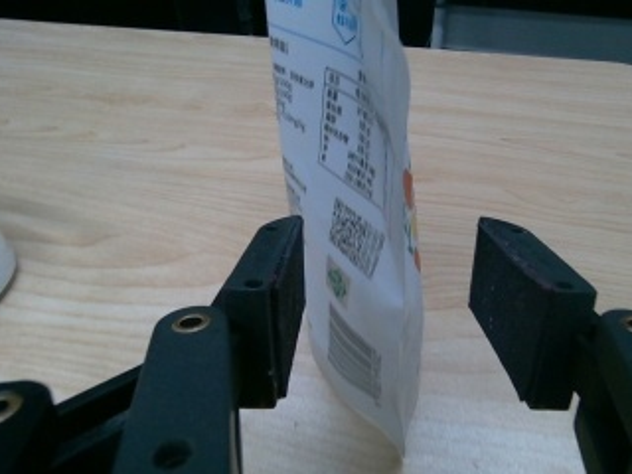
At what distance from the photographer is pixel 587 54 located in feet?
4.24

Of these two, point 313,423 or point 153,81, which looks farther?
point 153,81

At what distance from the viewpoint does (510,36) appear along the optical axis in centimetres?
136.8

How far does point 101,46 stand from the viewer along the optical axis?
502 mm

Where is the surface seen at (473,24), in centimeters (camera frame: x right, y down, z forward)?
(53.1, -71.8, 140.1)

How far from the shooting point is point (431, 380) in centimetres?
16.5

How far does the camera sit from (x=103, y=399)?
0.07 meters

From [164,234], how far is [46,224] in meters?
0.07

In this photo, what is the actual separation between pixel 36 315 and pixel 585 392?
0.23m

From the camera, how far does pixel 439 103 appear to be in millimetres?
339

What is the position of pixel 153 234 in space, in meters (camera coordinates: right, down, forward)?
(-0.090, -0.002, 0.248)

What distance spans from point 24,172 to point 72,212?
0.07m

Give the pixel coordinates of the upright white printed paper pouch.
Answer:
(356,186)

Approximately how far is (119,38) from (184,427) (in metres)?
0.58

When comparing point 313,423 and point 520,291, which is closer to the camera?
point 520,291

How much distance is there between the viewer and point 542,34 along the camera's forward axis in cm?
132.2

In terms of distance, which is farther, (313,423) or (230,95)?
(230,95)

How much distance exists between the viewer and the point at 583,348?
0.07 metres
